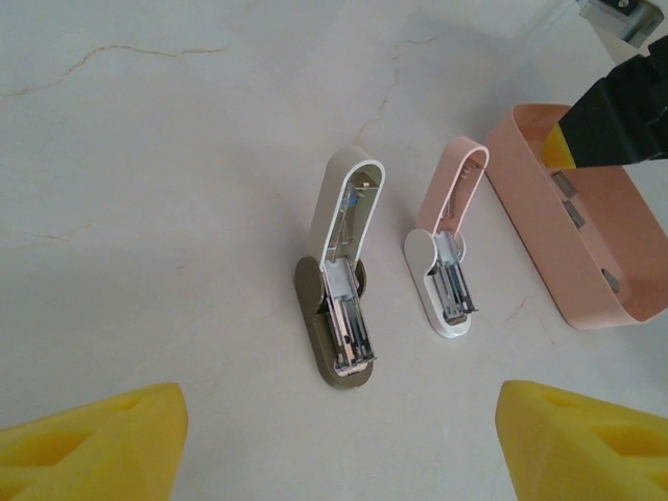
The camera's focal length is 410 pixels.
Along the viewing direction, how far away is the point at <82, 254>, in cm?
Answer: 17.0 cm
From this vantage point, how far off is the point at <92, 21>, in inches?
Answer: 8.6 in
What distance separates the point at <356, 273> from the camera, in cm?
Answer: 20.4 cm
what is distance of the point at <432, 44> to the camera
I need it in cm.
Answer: 38.2 cm
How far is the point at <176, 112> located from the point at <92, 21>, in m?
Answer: 0.067 m
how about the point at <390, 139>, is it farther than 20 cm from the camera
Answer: Yes
